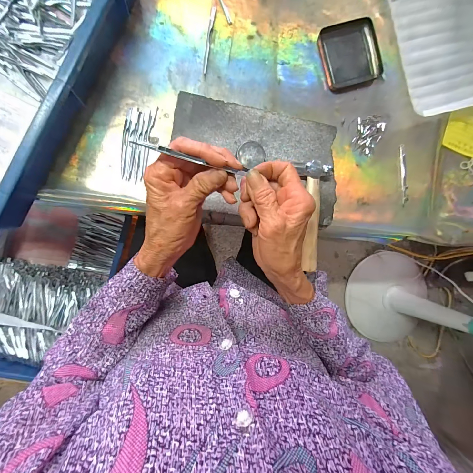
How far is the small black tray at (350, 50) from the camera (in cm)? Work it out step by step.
Endpoints: (341, 22), (358, 87)
Physical span ≈ 11.3 cm
Apparent span = √((358 − 341)² + (87 − 22)²) = 67 px
Focal length ≈ 240 px
Depth = focal length × physical span / apparent span = 240 × 11.3 / 67 = 40.5 cm
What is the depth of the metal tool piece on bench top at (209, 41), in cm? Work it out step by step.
Endpoints: (214, 5), (203, 76)
Physical span ≈ 11.2 cm
Apparent span = √((214 − 203)² + (76 − 5)²) = 72 px
Depth = focal length × physical span / apparent span = 240 × 11.2 / 72 = 37.3 cm
